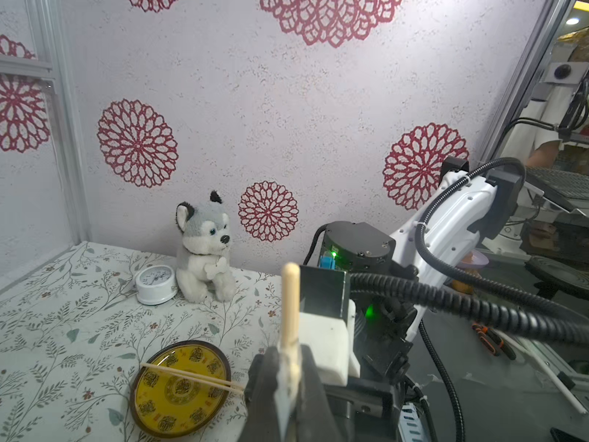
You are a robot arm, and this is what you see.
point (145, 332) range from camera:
0.500 m.
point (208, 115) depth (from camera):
0.604 m.
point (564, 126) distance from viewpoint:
0.478 m.
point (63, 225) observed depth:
0.667 m.
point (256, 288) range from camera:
0.667 m.
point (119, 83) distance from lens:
0.585 m.
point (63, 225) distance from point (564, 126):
1.176 m.
